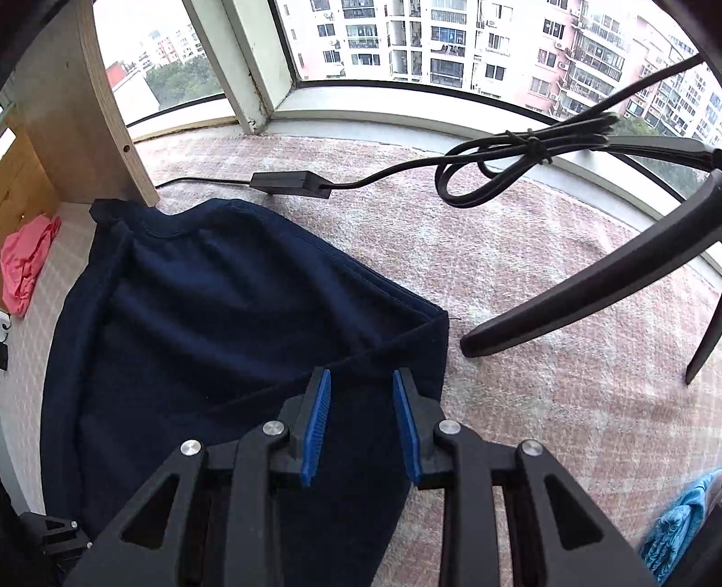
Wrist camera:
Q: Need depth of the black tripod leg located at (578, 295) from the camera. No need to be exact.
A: 82 millimetres
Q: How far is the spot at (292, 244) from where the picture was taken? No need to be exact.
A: 156 millimetres
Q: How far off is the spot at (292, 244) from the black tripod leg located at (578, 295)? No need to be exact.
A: 144 millimetres
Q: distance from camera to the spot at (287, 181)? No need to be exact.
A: 153 millimetres
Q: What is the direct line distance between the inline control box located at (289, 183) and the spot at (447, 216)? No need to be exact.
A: 98 millimetres
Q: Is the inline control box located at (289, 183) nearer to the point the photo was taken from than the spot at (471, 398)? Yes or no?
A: no
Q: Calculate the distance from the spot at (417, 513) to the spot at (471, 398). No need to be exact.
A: 64 millimetres
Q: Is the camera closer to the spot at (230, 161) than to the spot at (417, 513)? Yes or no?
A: no
